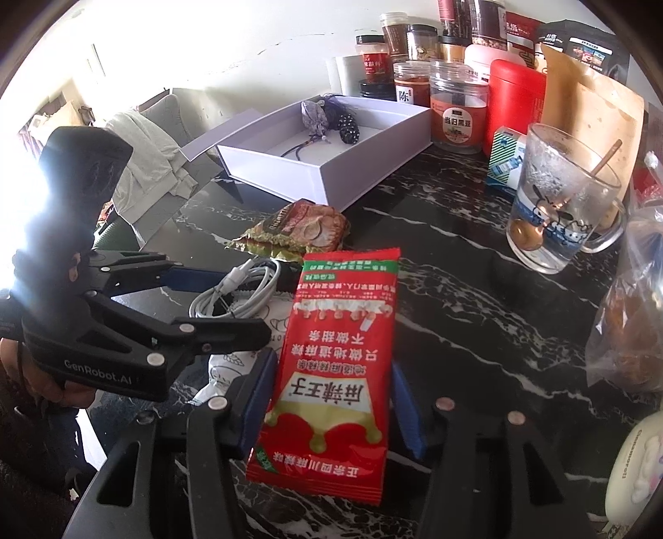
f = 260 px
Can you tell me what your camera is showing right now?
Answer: A black marbled table cluttered with packets, a coiled cable, an open box, jars and a glass mug, with black gripper parts in the foreground and at the left.
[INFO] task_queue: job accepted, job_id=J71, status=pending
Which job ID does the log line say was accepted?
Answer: The accepted job ID is J71.
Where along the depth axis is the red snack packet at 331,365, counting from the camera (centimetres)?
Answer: 11
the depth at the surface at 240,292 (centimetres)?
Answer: 17
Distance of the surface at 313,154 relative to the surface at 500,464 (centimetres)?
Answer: 39
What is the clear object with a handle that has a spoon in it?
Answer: A glass mug
